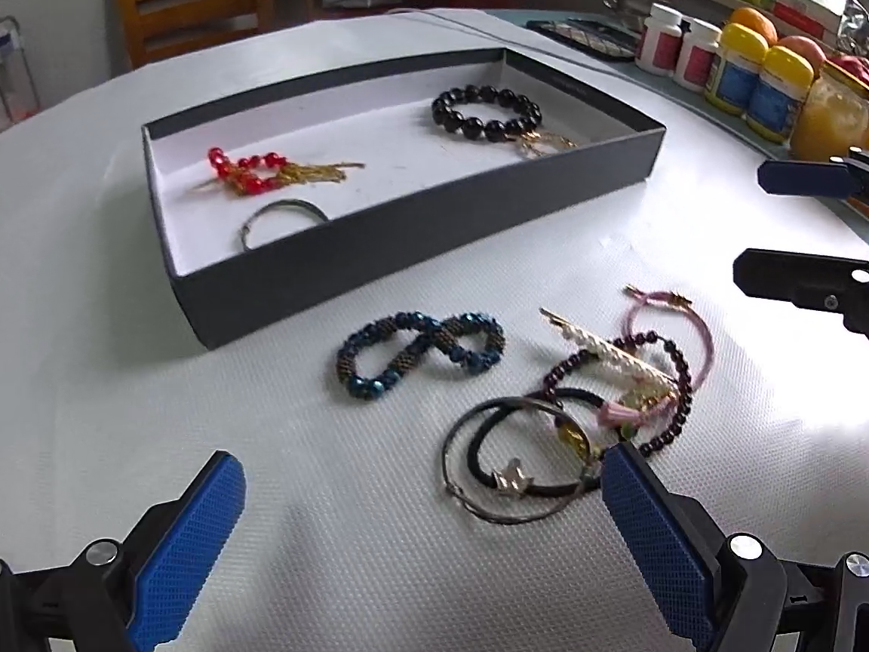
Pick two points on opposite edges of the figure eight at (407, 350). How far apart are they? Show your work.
Actual size ≈ 6.7 cm
Endpoints: (335, 368), (502, 328)
Apparent size = √((502 − 335)² + (368 − 328)²) = 172 px
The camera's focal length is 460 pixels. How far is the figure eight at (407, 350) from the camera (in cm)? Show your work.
Distance from the camera = focal length × actual size ÷ apparent size = 460 × 6.7 ÷ 172 = 17.9 cm
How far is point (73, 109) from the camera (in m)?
0.376
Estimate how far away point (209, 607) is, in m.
0.113
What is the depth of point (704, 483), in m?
0.146
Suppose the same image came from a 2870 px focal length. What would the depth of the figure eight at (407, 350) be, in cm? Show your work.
Distance from the camera = focal length × actual size ÷ apparent size = 2870 × 6.7 ÷ 172 = 111.8 cm
